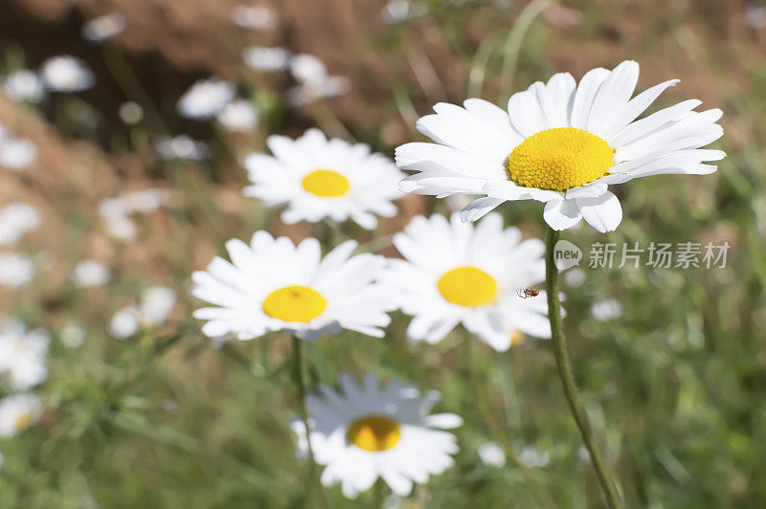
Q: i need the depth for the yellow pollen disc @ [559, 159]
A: 19.1 centimeters
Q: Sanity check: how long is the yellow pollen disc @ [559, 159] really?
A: 1.6 centimeters
